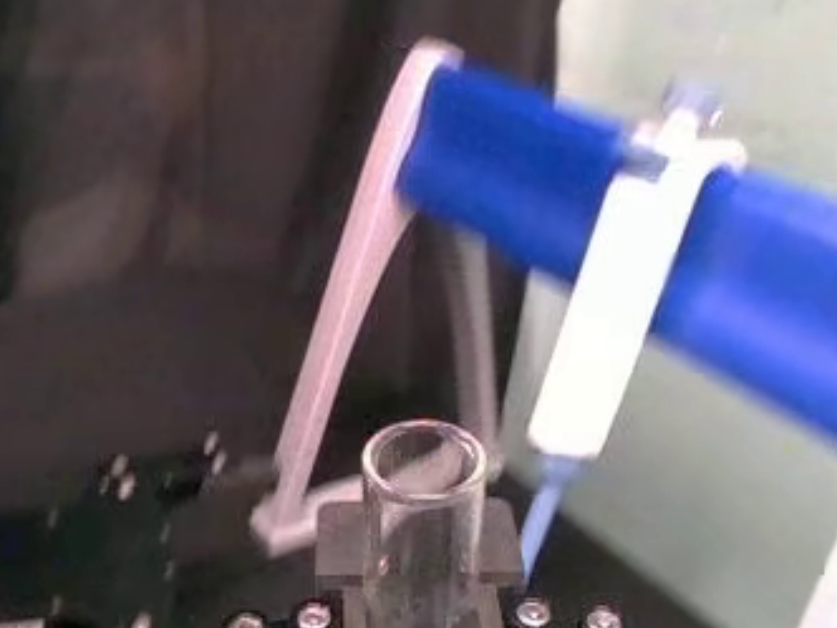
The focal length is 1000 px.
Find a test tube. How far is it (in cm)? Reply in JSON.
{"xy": [409, 563], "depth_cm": 13.6}
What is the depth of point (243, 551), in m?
0.547
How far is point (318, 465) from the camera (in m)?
0.625
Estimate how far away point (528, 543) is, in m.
0.389
